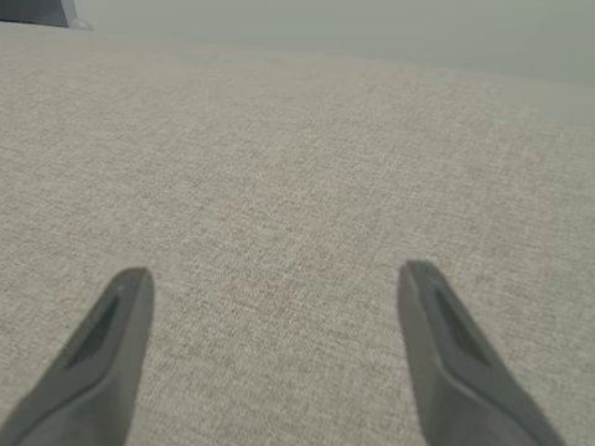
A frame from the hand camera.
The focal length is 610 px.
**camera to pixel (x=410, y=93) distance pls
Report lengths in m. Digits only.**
0.301

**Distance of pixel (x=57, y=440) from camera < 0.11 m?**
Yes.

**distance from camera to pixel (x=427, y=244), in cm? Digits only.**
19.4

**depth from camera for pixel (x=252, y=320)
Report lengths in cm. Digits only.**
17.2

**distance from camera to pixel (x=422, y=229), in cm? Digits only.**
20.1

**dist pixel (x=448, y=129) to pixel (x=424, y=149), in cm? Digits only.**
2.3

